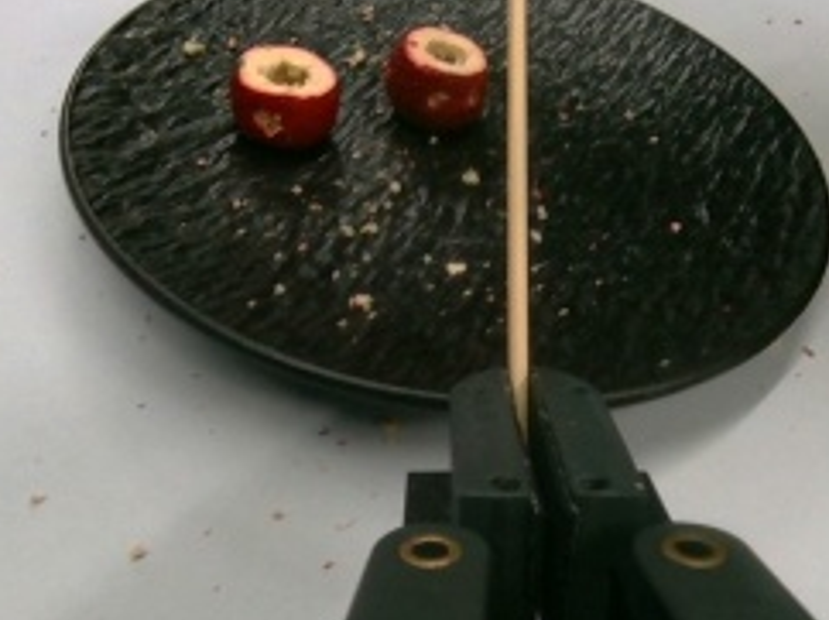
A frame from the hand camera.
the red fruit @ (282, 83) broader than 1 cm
Yes.
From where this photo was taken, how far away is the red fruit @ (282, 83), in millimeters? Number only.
208
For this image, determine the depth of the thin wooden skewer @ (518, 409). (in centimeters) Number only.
9.7
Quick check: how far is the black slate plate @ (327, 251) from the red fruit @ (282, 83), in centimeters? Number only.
6.0
